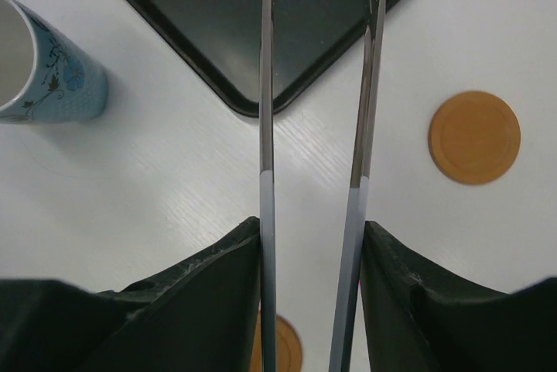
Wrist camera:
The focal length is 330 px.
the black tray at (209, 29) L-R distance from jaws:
98 mm left
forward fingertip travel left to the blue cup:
107 mm
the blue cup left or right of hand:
left
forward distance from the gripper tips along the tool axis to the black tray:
225 mm
